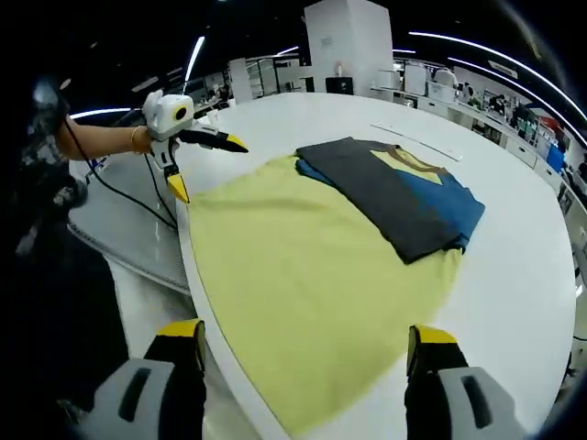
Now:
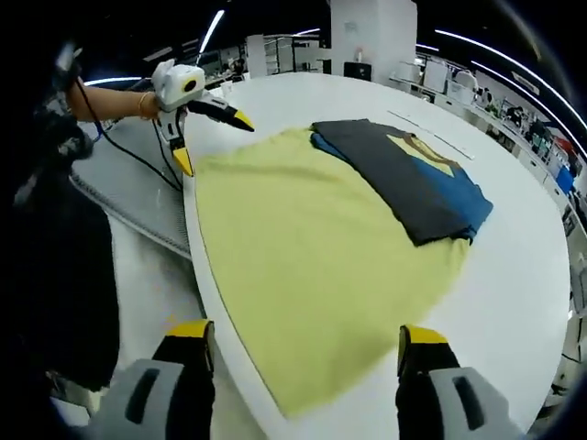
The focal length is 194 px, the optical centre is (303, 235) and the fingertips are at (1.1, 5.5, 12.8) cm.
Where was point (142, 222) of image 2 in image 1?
[142, 264]
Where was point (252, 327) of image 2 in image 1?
[252, 357]
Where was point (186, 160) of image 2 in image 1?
[181, 186]
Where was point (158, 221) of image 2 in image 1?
[157, 262]
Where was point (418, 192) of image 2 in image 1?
[406, 207]
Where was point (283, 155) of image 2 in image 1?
[269, 186]
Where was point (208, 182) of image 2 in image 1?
[201, 219]
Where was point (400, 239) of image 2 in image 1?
[390, 259]
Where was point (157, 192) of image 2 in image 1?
[153, 233]
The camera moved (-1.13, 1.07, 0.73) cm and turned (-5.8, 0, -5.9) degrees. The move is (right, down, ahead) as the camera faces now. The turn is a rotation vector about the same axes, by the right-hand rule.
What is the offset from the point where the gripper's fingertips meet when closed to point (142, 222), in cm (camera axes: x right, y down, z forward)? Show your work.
Match in image 1: (142, 264)
Lens distortion: too large to triangulate
Depth ≈ 14.7 cm
Right of the camera ≈ -16.3 cm
Down from the camera ≈ -1.4 cm
From the fingertips = (right, down, depth) − fingertips = (-16.3, -1.4, 14.7) − (1.1, 5.5, 12.8) = (-17.4, -6.9, 1.9) cm
Between the fingers? no
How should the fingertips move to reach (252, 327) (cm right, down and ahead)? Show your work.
Match in image 1: (252, 357)
Lens distortion: too large to triangulate
Depth ≈ 13.4 cm
Right of the camera ≈ -3.9 cm
Down from the camera ≈ 7.1 cm
From the fingertips = (right, down, depth) − fingertips = (-3.9, 7.1, 13.4) − (1.1, 5.5, 12.8) = (-5.0, 1.6, 0.6) cm
Between the fingers? no
